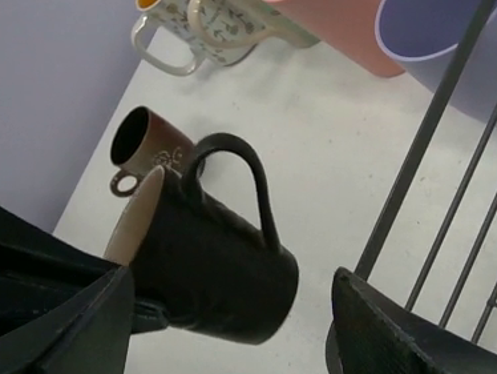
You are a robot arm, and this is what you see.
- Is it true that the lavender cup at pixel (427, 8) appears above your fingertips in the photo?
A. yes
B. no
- A.
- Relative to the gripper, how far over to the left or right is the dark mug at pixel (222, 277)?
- Left 0.4 cm.
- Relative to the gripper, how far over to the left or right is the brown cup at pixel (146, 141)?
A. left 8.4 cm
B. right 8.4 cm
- A.
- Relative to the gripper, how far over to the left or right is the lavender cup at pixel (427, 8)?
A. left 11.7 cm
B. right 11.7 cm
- B.
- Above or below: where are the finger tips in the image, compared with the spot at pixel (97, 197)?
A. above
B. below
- B.
